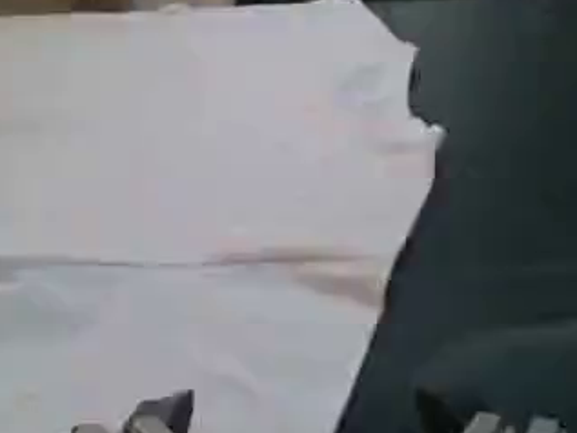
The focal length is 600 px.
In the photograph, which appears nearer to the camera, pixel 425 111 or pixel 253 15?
pixel 425 111

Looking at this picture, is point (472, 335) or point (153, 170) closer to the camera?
point (472, 335)

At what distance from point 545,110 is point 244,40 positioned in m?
0.29

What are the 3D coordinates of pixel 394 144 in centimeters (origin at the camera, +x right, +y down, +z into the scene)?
(7.3, -4.9, 41.7)

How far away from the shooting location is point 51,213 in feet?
1.19

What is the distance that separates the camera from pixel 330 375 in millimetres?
254

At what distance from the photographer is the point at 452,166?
0.40 meters

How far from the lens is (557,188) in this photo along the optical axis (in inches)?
14.54

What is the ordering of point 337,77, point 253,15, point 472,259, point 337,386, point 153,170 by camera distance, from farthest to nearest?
point 253,15
point 337,77
point 153,170
point 472,259
point 337,386

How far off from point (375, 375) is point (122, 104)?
1.094ft

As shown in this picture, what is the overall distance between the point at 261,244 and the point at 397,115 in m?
0.18

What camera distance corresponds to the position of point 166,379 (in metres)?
0.25

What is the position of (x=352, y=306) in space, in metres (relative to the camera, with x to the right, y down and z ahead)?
(0.031, 0.044, 0.287)

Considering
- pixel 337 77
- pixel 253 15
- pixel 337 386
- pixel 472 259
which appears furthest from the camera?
pixel 253 15

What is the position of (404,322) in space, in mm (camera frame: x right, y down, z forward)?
(55, 51, 281)

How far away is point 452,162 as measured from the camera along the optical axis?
0.40 metres

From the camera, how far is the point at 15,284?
11.88 inches

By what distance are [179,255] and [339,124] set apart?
0.18 meters

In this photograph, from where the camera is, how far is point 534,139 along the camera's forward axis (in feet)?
1.38

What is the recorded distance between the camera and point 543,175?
1.251 ft

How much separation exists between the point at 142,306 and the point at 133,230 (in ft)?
0.22

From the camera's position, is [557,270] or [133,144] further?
[133,144]

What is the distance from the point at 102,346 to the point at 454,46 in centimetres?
43.6
